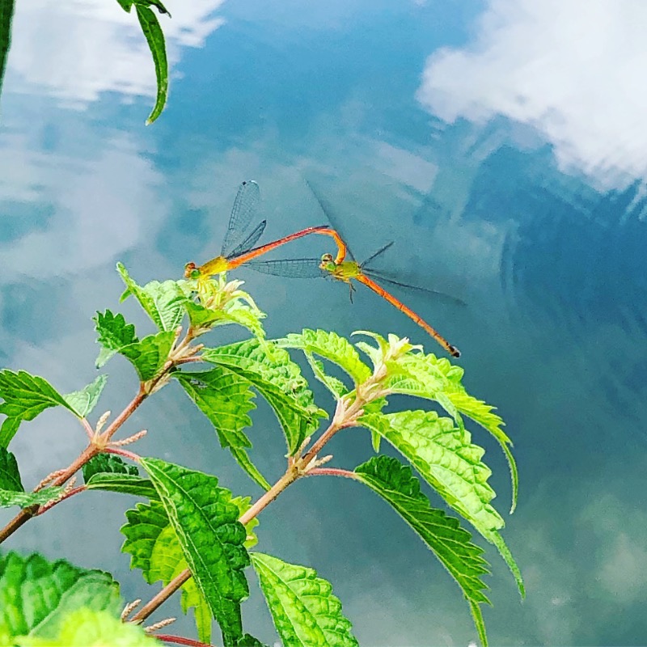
the spot at [458, 450] range from camera = 4.9 inches.
front-most of the orange damselfly at [360, 276], the spot at [201, 492] = The spot at [201, 492].
the spot at [158, 297] observed depth = 5.2 inches.
direct distance the orange damselfly at [360, 276]–the spot at [458, 450] = 4.4 inches.
